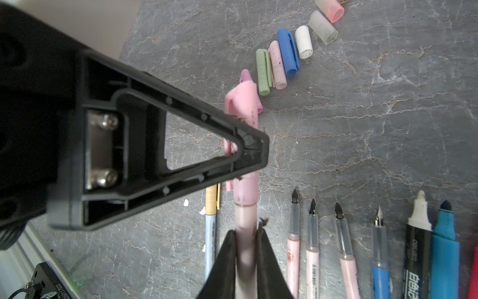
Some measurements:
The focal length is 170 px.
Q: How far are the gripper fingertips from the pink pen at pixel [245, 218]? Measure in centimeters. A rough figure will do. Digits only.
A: 2
